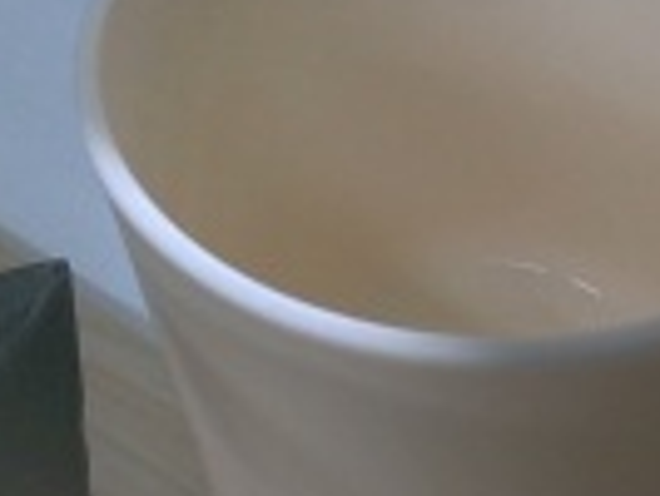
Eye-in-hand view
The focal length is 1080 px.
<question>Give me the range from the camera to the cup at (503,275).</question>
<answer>18.5 centimeters</answer>
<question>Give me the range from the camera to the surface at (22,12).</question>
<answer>26.2 centimeters</answer>
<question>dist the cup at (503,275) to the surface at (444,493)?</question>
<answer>8.6 centimeters</answer>
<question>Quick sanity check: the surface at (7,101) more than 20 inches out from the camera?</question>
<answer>nope</answer>
